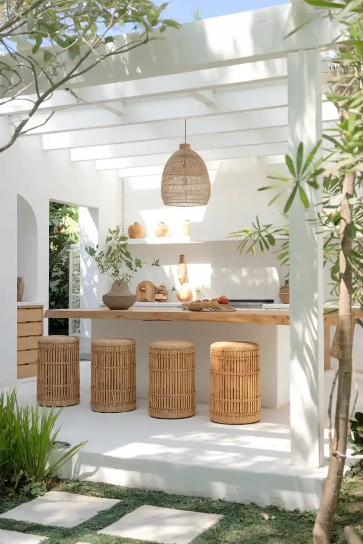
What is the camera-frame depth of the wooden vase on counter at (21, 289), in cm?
815.6
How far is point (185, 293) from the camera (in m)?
10.36
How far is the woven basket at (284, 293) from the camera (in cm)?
984.4
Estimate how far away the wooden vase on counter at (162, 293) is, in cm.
1056.2
